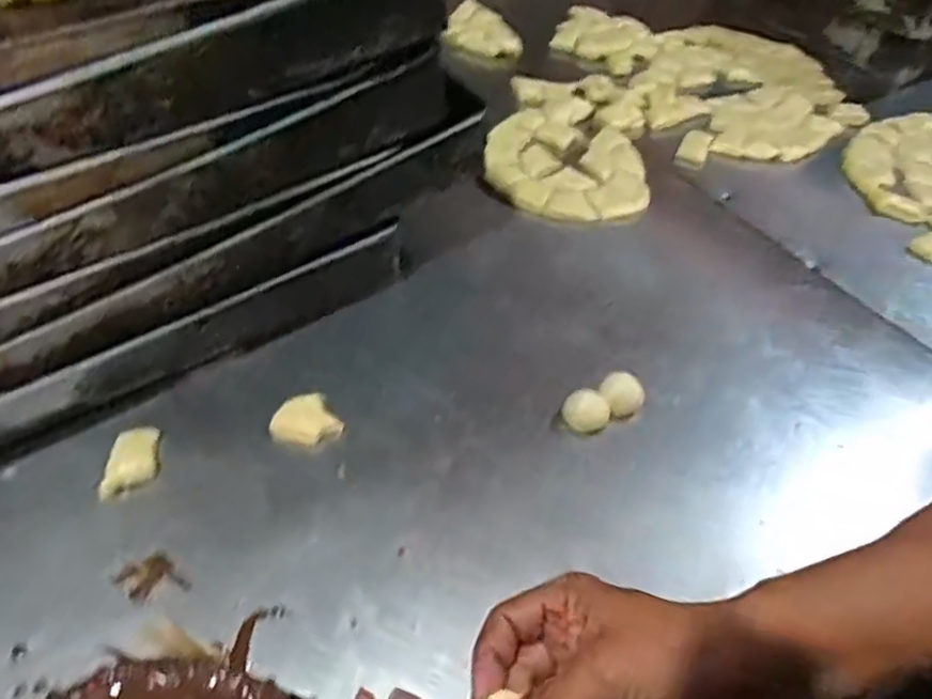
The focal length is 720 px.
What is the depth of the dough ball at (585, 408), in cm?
58.9
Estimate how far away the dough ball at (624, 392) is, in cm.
59.9
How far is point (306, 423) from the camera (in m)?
0.561
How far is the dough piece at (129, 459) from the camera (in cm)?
55.1
